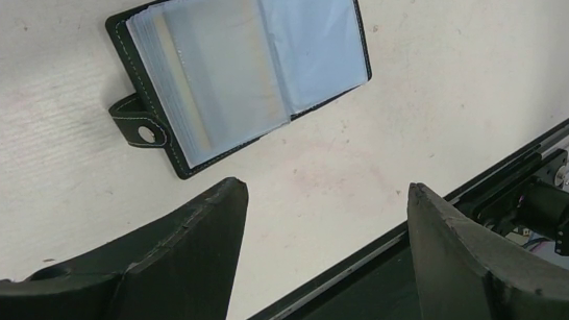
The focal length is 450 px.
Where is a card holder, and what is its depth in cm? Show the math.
Pixel: (243, 50)
Endpoints: (109, 111), (361, 22)
Span in pixels = sqrt((361 - 109)^2 + (111 - 22)^2) = 267 px
Actual span ≈ 16.7 cm
Distance = focal length * actual span / span in pixels = 450 * 16.7 / 267 = 28.1 cm
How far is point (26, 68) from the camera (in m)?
0.21
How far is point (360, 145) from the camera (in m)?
0.37
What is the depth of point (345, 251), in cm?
40.1
